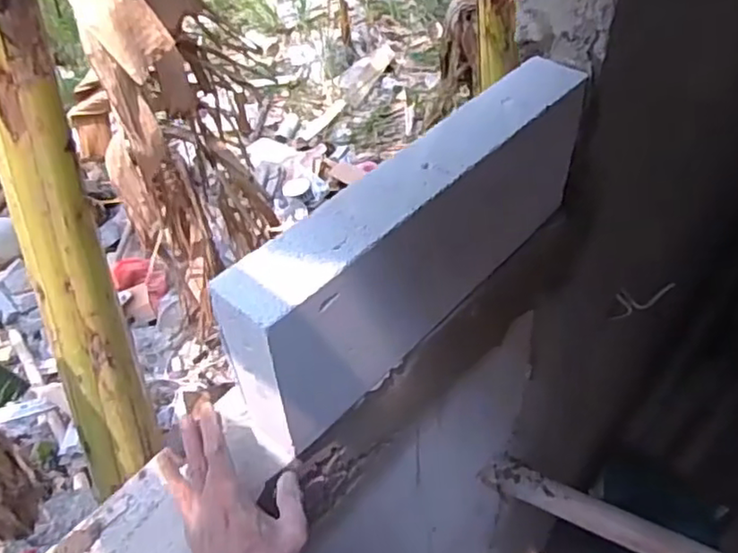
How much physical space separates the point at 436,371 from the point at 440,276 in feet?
0.556

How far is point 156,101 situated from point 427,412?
3.319ft

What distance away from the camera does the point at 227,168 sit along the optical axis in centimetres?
223.7

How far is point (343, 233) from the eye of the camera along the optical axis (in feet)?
1.857

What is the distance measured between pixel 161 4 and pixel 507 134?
3.234 feet

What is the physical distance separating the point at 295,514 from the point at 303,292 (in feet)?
0.637

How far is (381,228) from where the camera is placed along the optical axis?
1.858 ft

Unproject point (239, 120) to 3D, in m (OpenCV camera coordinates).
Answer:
(-0.452, -0.546, 2.253)

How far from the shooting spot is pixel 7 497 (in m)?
2.313

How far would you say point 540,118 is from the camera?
691 millimetres

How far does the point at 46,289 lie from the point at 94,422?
0.549 metres

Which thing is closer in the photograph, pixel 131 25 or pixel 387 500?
pixel 387 500

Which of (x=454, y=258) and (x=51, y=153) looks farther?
(x=51, y=153)

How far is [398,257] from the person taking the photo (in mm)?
607

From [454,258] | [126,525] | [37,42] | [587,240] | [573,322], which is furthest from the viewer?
[37,42]

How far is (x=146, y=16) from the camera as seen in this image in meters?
1.246

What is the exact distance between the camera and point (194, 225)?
215.3 centimetres

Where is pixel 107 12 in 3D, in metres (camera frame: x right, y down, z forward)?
(-0.486, -0.491, 1.197)

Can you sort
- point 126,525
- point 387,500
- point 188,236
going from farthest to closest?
1. point 188,236
2. point 387,500
3. point 126,525

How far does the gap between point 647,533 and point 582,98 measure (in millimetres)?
856

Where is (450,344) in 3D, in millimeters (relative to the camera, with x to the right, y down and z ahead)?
(102, 84, 805)

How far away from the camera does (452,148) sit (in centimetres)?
65.4

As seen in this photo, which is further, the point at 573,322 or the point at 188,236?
the point at 188,236
